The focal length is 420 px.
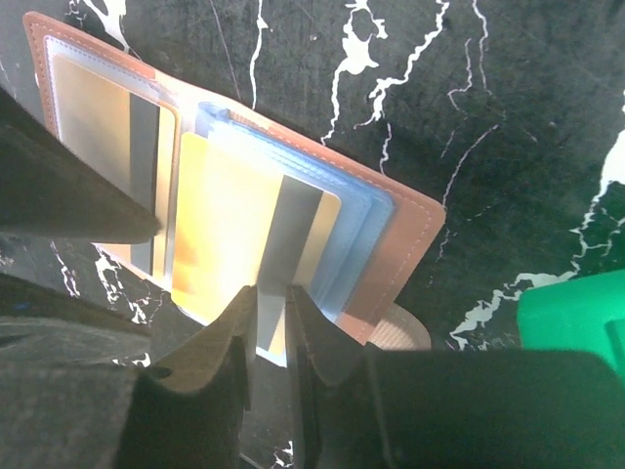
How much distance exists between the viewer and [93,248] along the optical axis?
8.61 inches

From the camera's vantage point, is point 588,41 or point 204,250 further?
point 204,250

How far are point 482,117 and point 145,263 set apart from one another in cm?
14.7

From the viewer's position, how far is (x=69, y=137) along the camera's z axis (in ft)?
0.533

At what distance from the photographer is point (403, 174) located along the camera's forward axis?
0.400 ft

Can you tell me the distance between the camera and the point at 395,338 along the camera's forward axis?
150mm

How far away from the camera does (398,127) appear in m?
0.116

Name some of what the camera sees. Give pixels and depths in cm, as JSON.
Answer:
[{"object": "gold credit card", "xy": [223, 225], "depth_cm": 15.2}]

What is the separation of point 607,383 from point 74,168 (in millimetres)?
148

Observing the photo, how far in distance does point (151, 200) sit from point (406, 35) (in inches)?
4.28

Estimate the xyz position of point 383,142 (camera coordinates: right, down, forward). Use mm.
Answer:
(19, -26, 120)

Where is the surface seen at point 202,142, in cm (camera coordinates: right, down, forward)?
(-3.7, -3.1, 13.9)

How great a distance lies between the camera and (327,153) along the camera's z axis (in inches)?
5.04

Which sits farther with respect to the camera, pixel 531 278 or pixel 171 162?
pixel 171 162

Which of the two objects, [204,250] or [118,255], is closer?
[204,250]

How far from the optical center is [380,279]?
0.456 feet

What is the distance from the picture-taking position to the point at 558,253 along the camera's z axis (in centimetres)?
11.4

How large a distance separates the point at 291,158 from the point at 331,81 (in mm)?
25
